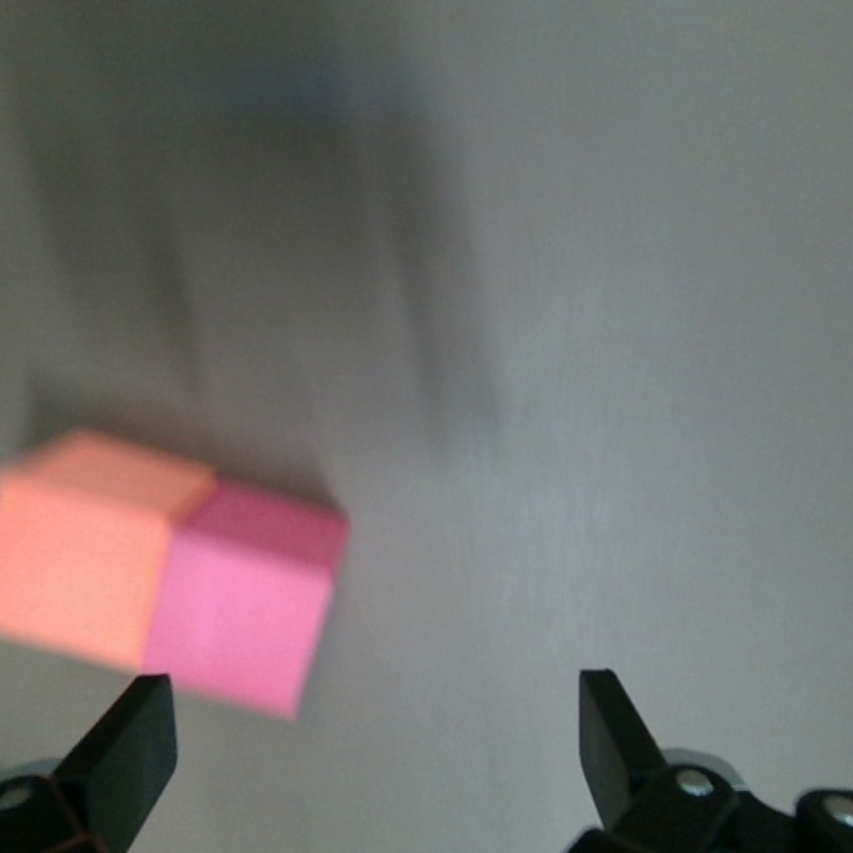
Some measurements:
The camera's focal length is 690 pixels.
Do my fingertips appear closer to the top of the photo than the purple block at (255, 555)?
No.

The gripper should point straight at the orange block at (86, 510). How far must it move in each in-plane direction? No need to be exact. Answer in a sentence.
Correction is 11 cm left and 2 cm up.

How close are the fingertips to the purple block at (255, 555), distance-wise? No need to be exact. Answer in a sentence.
The purple block at (255, 555) is 10 cm away.

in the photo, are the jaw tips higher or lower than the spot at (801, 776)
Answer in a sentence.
The jaw tips are higher in the photo.

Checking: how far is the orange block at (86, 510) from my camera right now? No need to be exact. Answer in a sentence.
Its depth is about 24 cm.

